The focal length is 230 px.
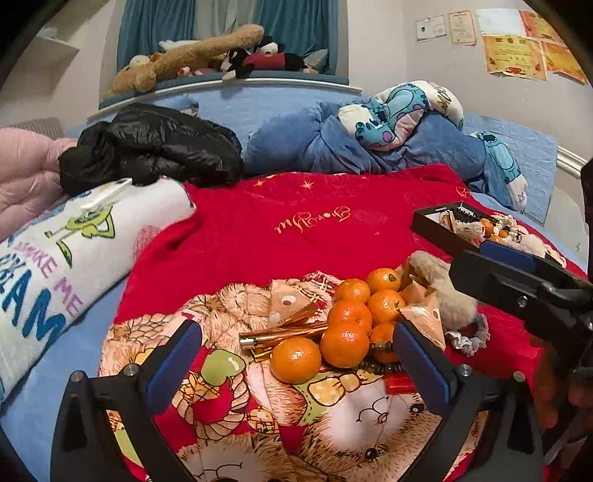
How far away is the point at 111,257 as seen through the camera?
0.765 feet

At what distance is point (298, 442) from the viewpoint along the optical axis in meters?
0.117

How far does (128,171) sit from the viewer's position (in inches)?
18.56

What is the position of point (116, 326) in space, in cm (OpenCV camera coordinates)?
(-17.9, 7.0, 16.3)

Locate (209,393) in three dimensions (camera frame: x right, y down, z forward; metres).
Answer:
(-0.067, 0.107, 0.142)

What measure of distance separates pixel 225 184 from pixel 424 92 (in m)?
0.752

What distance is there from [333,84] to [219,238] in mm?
1179

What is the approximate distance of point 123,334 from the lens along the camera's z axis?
0.156 metres

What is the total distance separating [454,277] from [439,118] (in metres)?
0.848

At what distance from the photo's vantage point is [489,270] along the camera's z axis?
0.231ft

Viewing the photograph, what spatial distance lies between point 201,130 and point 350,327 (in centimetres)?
71.0

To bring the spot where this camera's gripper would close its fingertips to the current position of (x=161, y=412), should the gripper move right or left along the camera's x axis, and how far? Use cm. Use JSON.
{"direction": "left", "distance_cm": 5.0}

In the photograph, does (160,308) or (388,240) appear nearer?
(160,308)

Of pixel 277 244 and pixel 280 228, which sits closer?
pixel 277 244

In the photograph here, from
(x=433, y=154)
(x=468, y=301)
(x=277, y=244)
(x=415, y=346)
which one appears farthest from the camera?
(x=433, y=154)

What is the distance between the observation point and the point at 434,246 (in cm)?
34.7

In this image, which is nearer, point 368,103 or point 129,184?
point 129,184

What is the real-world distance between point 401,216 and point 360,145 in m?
0.363

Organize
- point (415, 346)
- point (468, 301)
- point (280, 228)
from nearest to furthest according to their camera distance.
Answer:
point (415, 346), point (468, 301), point (280, 228)

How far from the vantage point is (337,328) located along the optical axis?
0.551ft

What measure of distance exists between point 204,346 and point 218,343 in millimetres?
15

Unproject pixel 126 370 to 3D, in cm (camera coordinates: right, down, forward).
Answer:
(-6.4, 4.4, 5.9)

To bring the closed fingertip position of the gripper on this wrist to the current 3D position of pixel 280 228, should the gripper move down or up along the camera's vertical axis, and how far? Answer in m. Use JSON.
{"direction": "up", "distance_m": 0.079}

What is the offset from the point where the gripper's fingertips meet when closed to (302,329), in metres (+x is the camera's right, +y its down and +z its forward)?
(0.005, 0.029, 0.055)

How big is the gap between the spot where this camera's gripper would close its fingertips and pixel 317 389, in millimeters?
77

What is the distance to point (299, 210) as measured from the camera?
466 millimetres

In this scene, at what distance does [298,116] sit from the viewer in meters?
0.661
